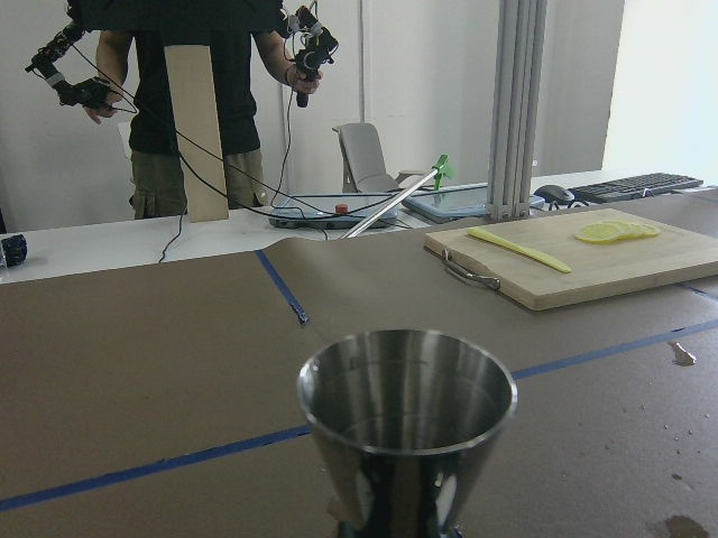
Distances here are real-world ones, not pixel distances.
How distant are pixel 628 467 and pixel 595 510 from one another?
46mm

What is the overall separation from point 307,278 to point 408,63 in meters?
2.33

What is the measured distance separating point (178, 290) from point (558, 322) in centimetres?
40.1

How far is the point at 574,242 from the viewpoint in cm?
65.4

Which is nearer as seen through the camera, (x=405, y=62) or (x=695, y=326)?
(x=695, y=326)

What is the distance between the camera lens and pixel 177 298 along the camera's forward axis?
1.855 ft

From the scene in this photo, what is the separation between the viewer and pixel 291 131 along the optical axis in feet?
8.39

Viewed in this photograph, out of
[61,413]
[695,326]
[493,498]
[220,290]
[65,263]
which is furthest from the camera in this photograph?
[65,263]

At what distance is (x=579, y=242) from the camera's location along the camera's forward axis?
653mm

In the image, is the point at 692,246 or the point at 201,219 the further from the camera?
the point at 201,219

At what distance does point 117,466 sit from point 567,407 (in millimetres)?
300

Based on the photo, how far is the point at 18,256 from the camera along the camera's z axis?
99.3cm

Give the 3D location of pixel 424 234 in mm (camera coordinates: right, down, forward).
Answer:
(95, -54, 760)

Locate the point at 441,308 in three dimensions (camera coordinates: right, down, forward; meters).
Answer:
(0.082, 0.037, 0.524)

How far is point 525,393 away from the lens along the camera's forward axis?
1.259 feet

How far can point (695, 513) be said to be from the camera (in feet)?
0.91

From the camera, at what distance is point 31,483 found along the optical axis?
310 millimetres

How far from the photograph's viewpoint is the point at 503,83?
29.04 inches

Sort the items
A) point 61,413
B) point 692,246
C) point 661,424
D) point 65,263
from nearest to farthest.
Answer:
point 661,424, point 61,413, point 692,246, point 65,263

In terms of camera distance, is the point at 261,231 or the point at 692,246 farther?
the point at 261,231

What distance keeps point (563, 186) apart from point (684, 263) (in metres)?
1.00

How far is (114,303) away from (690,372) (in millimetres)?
541

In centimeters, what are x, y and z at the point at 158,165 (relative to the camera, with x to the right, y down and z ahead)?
(-57.3, -30.6, 149.2)
